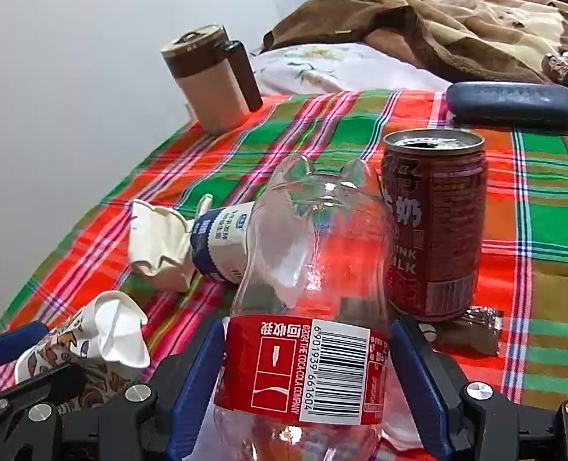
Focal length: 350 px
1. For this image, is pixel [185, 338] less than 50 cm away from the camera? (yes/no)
Yes
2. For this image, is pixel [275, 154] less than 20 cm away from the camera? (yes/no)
No
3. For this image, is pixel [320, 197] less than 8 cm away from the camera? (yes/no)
No
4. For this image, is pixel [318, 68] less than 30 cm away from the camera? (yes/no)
No
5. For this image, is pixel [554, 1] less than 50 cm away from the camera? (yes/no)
No
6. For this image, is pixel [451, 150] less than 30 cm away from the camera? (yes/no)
Yes
